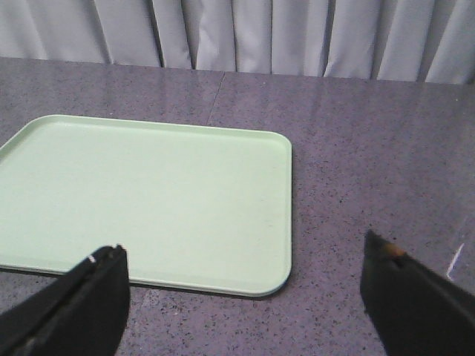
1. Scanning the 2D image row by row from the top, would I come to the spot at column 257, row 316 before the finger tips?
No.
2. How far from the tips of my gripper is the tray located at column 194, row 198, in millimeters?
The gap is 306 millimeters.
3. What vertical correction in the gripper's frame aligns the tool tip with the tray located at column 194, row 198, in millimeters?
It's 107 millimeters down.
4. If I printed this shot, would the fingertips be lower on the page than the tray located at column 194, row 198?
Yes.
